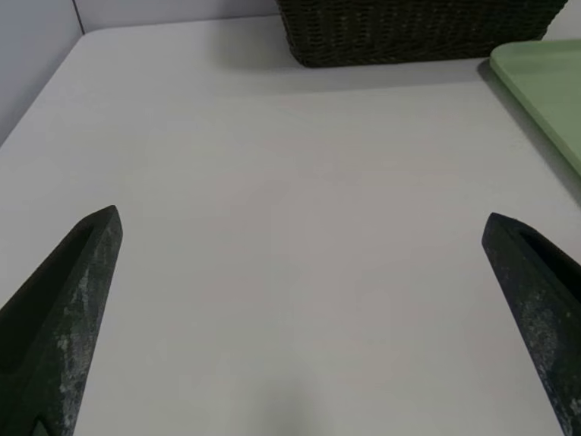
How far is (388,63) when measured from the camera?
48.2 cm

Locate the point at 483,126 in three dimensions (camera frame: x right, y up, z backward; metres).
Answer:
(0.148, 0.070, -0.387)

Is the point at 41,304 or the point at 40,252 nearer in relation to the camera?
the point at 41,304

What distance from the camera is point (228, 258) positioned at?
286 millimetres

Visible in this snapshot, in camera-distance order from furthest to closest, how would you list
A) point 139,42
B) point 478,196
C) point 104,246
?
point 139,42, point 478,196, point 104,246

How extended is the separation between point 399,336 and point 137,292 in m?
0.143

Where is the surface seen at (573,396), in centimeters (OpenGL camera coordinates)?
(5.1, -3.2, -8.9)

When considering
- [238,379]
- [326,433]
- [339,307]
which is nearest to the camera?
[326,433]

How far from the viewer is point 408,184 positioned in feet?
1.098

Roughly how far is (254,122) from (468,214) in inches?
7.40

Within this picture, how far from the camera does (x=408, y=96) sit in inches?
16.92

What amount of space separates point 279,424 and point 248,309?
66mm

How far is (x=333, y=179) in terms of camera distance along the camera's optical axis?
34.2 cm

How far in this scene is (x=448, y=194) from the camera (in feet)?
1.063

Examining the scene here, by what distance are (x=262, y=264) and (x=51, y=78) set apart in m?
0.362

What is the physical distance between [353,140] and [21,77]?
329 millimetres

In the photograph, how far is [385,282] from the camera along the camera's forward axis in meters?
0.268

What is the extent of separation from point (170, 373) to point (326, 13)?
334mm

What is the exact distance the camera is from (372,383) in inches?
8.69

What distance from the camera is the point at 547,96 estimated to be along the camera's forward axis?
0.412m

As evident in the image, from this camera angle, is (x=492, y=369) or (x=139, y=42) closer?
(x=492, y=369)

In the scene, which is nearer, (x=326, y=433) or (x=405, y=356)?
(x=326, y=433)

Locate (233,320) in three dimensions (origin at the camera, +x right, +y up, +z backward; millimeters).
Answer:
(-30, -53, -251)
